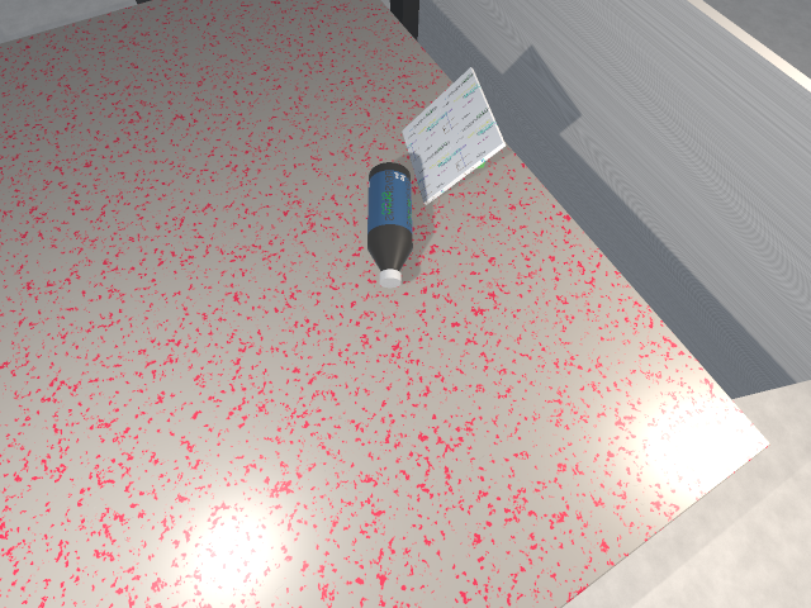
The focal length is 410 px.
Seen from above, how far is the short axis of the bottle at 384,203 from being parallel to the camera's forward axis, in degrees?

89

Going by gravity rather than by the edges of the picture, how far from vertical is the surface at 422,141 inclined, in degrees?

46

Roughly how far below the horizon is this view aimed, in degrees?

66

